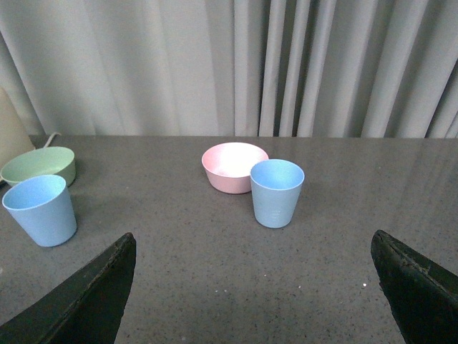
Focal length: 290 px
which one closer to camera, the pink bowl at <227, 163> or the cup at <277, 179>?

the cup

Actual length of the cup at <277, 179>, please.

10.1 cm

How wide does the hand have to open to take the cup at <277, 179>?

6.6 cm

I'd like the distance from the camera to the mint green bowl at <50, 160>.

56.7 cm

